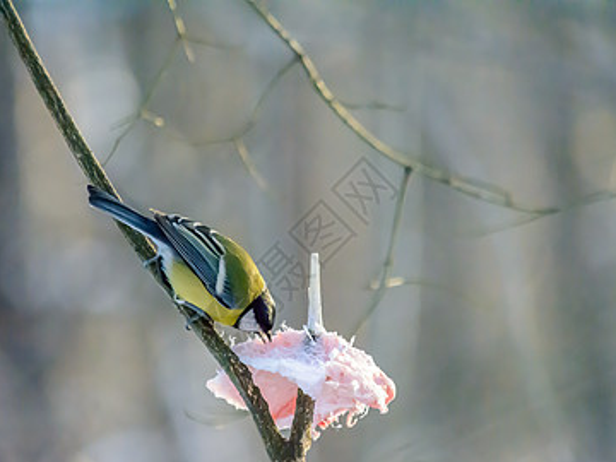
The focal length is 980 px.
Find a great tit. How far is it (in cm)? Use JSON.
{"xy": [201, 266], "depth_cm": 60.9}
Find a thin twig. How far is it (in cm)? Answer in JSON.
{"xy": [389, 254], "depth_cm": 66.1}
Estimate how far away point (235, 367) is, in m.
0.466
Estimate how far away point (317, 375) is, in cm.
45.4
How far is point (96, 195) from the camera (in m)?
0.495
